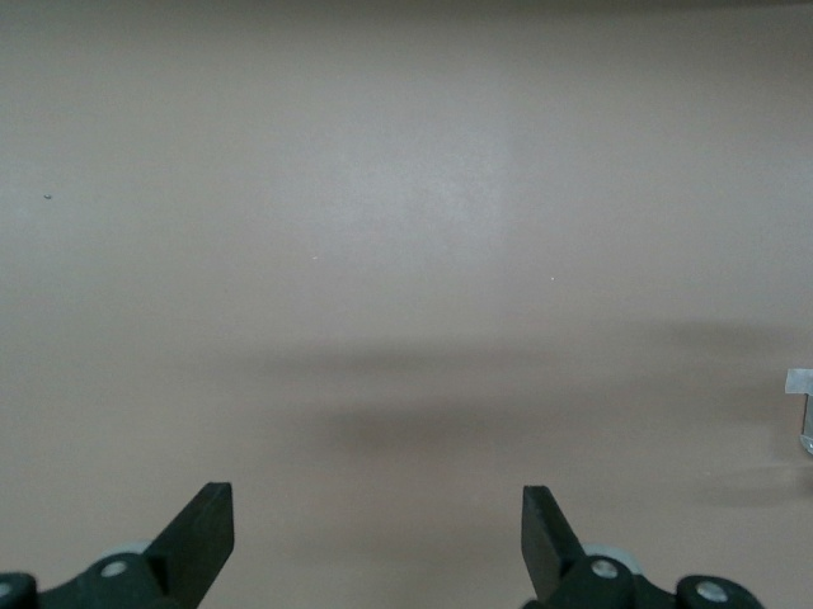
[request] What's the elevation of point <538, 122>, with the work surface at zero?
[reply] Point <538, 122> is 0.000 metres above the work surface.
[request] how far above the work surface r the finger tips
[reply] The fingertips are 0.415 metres off the work surface.
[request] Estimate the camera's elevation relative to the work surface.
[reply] The lens's height over the work surface is 0.572 metres.
